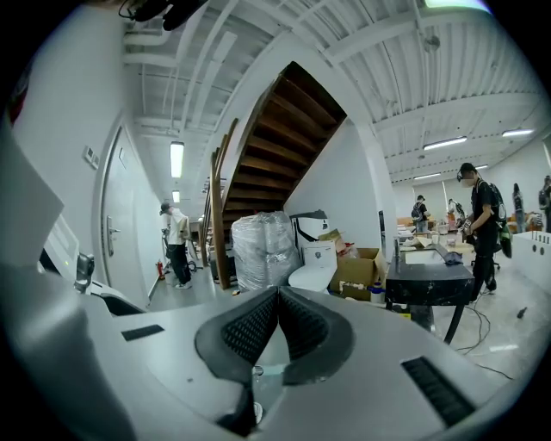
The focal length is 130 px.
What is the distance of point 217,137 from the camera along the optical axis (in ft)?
6.172

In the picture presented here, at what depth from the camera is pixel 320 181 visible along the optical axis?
2.278 meters

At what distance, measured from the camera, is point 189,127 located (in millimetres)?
1474

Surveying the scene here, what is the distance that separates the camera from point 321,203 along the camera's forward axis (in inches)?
89.62

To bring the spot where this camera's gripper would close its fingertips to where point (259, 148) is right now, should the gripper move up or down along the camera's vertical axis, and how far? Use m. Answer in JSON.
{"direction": "up", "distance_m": 1.145}

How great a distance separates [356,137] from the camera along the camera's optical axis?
5.729ft

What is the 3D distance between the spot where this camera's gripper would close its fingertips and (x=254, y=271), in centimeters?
139.4

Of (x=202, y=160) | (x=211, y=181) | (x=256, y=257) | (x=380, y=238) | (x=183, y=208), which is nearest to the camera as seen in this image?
(x=256, y=257)

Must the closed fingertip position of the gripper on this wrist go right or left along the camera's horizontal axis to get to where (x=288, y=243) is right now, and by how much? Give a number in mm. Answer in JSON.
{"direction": "right", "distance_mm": 160}

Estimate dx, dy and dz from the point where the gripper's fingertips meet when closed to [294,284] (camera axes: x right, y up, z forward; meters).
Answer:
(0.186, -0.532, 1.060)

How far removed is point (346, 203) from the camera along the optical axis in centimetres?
195.6

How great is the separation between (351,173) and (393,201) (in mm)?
1237

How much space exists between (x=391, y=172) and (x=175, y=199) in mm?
8837

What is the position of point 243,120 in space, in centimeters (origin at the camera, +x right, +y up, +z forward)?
(-49.3, 154.7, 162.6)

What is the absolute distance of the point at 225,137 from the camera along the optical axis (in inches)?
73.67

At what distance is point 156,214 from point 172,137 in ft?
10.796

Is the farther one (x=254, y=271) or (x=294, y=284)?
(x=254, y=271)

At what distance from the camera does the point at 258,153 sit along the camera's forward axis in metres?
1.855

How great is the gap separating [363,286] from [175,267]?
3.073 metres

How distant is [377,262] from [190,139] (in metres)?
3.653

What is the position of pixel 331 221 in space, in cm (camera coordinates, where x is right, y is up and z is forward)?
(95.6, 2.4, 213.1)

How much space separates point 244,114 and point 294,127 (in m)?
0.780

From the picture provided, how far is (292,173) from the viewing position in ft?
7.916

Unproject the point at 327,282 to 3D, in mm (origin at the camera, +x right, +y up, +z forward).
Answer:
(500, -581, 1155)

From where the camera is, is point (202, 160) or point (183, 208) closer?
point (202, 160)

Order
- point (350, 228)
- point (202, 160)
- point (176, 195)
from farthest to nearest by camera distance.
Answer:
1. point (176, 195)
2. point (202, 160)
3. point (350, 228)
